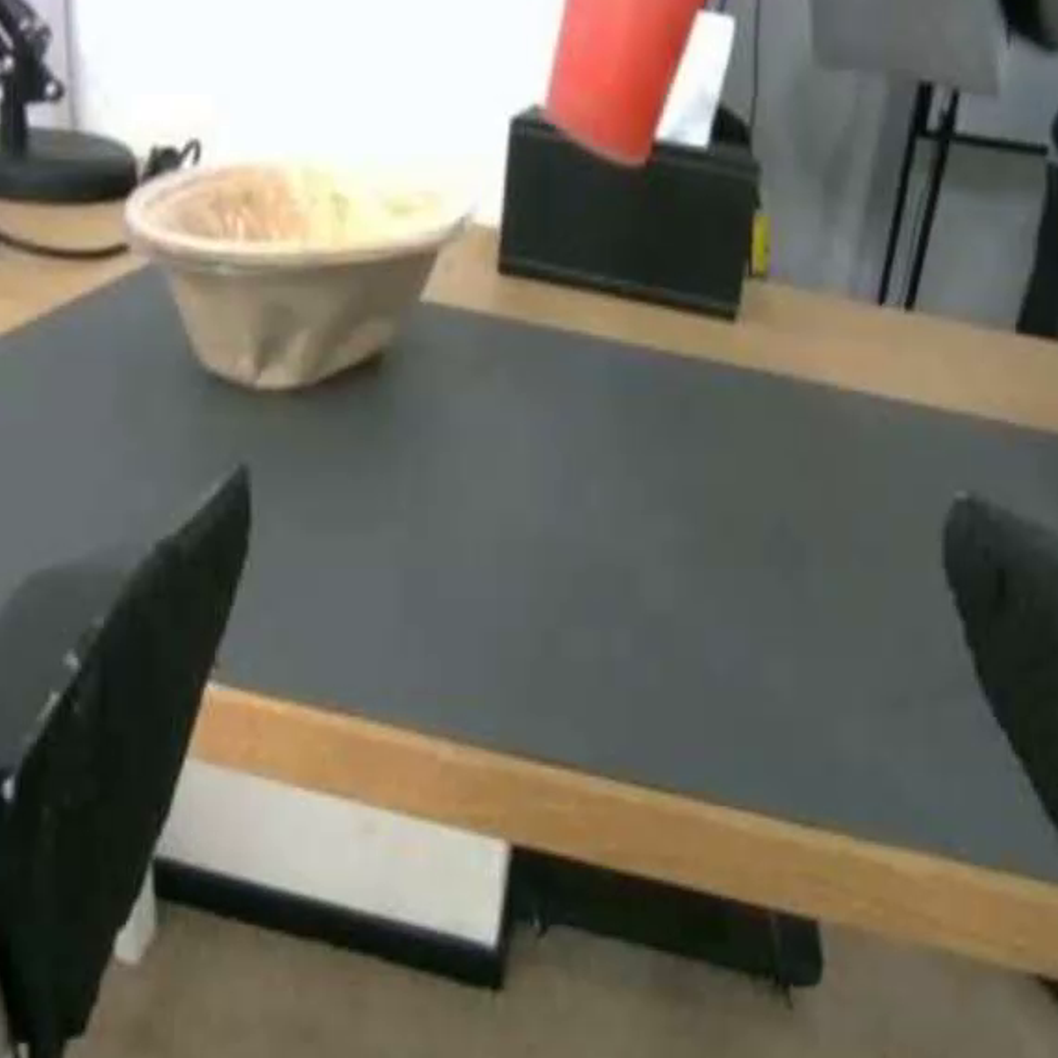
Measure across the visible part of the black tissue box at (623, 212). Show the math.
Real span ≈ 19.5 cm
Opposite edges: (506, 192), (753, 235)
Span in the image = √((753 − 506)² + (235 − 192)²) = 251 px
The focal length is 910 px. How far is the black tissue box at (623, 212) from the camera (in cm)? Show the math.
Depth = focal length × real span ÷ span in the image = 910 × 19.5 ÷ 251 = 70.7 cm
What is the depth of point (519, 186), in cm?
71.5
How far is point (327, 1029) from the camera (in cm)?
117.1
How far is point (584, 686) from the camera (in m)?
0.33
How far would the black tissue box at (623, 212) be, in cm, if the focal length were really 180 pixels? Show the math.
Depth = focal length × real span ÷ span in the image = 180 × 19.5 ÷ 251 = 14.0 cm
